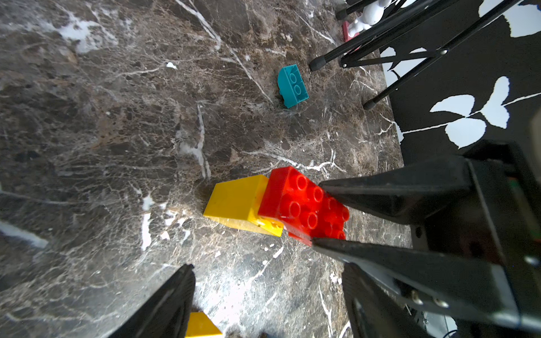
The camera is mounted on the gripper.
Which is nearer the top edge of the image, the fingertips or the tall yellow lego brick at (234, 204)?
the tall yellow lego brick at (234, 204)

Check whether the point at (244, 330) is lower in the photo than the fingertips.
yes

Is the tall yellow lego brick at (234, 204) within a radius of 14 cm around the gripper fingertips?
yes

